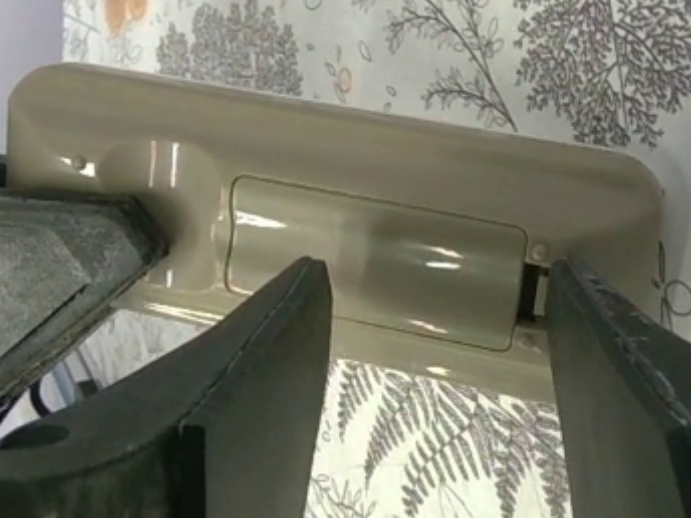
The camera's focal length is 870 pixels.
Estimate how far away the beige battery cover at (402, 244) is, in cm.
17.1
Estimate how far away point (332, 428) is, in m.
0.275
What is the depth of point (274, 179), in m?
0.165
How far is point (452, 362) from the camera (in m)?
0.163
